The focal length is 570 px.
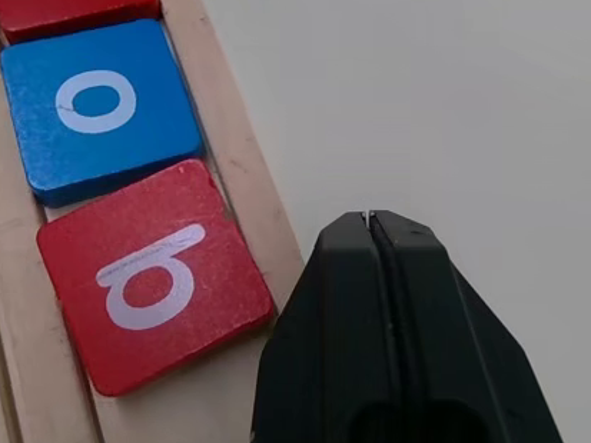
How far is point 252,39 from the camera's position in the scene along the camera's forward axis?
127mm

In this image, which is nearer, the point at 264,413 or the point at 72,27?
the point at 264,413

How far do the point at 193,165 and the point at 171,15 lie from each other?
37 millimetres

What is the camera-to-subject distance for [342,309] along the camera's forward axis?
0.070m

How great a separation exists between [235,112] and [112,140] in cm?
2.5

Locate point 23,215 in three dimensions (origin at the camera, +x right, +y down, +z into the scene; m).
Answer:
(-0.046, -0.001, 0.098)

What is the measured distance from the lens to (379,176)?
12.0 centimetres

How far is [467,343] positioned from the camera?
2.55 inches

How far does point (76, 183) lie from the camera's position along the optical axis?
0.316ft

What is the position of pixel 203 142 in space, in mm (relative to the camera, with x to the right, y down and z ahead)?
(-17, -15, 108)

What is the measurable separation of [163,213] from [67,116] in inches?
0.98

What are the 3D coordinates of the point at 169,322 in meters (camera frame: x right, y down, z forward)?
(-0.020, 0.016, 0.091)

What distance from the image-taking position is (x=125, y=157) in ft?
0.323

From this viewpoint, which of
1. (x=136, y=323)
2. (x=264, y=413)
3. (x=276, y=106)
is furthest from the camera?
(x=276, y=106)

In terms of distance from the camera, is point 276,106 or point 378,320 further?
point 276,106

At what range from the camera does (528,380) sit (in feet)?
0.215

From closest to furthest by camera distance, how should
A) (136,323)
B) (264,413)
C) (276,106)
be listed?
(264,413) → (136,323) → (276,106)

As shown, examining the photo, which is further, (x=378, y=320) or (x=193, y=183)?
(x=193, y=183)

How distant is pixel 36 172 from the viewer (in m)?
0.096

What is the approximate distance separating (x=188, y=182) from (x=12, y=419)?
0.045m

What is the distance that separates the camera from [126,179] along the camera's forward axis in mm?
100
